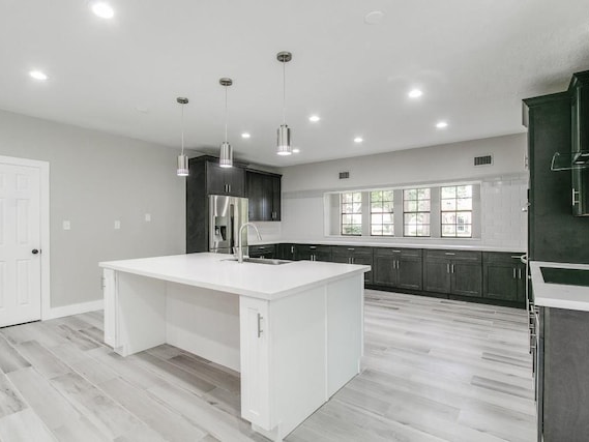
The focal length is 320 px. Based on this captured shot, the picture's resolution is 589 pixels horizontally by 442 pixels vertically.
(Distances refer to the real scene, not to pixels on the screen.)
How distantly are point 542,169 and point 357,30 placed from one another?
7.17 ft

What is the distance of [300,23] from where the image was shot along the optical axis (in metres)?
2.14

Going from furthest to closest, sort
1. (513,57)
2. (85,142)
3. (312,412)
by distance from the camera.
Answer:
(85,142) > (513,57) > (312,412)

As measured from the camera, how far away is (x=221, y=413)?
2126 mm

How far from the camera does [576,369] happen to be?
1440 mm

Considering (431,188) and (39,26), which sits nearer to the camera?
(39,26)

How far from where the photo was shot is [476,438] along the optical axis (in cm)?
188

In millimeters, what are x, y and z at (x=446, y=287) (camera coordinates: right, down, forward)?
(2461, 1069, 5137)

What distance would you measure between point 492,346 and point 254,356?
271 cm

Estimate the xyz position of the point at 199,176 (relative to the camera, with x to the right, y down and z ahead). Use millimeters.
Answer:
(-1680, -788, 5629)

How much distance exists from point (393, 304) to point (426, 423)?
297 cm

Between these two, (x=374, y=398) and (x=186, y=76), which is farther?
(x=186, y=76)

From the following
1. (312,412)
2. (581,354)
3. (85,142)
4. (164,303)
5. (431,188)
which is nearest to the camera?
(581,354)

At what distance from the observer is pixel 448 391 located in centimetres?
240

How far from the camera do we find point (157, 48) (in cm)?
245

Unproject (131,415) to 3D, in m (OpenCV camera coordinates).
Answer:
(-1.07, 1.28, 2.10)

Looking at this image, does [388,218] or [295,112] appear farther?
[388,218]

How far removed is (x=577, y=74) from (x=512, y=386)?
99.0 inches

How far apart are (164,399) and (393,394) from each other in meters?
1.68

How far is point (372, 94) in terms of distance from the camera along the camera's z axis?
3329 mm

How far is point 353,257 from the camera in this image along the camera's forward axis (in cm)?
610

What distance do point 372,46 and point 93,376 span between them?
3.44 meters

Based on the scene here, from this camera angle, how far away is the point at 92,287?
4.60 metres
